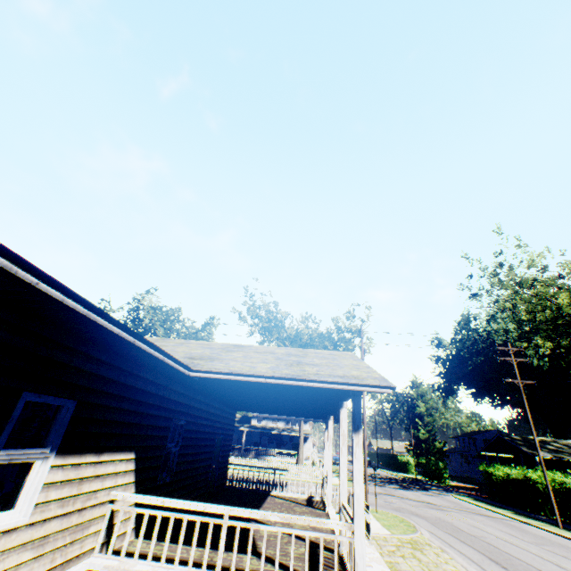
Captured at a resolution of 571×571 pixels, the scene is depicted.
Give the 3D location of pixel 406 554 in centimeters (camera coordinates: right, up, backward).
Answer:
(444, -988, -1048)

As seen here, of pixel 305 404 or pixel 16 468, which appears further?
pixel 305 404

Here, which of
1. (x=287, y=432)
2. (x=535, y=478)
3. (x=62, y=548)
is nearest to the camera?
(x=62, y=548)

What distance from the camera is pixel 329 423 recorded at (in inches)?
504

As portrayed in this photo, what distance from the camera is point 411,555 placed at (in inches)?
411

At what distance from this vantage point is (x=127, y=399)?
240 inches

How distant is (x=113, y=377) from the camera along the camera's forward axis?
5.65 meters

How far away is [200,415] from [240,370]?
17.4ft

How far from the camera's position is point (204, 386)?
855cm

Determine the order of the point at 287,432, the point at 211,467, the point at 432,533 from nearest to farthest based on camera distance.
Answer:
the point at 211,467 < the point at 432,533 < the point at 287,432

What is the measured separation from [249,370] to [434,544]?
12.9 meters

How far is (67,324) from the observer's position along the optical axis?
4.16 m

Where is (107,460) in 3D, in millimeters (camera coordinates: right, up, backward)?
(-3492, -3440, -5602)

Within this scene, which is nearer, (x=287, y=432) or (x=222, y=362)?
(x=222, y=362)

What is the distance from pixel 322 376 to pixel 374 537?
36.0 ft

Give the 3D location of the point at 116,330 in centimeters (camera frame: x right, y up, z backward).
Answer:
(-228, -61, -385)

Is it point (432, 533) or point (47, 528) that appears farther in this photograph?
point (432, 533)

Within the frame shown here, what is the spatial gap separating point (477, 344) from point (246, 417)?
5278cm

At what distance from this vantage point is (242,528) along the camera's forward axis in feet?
26.7

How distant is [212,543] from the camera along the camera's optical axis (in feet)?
22.3

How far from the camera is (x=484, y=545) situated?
42.1 ft

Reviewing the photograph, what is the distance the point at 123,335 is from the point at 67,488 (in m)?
3.02

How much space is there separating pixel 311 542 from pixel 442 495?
28.9 m
